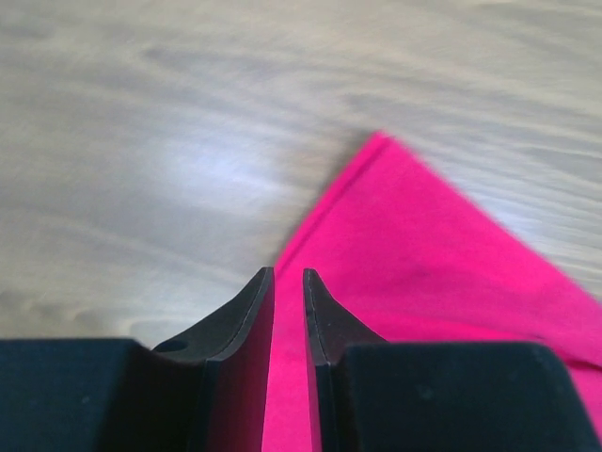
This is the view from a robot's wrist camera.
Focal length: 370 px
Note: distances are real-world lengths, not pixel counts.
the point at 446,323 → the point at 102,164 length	9.3 in
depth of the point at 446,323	9.3 in
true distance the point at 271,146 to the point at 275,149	0.1 in
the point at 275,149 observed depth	8.7 in
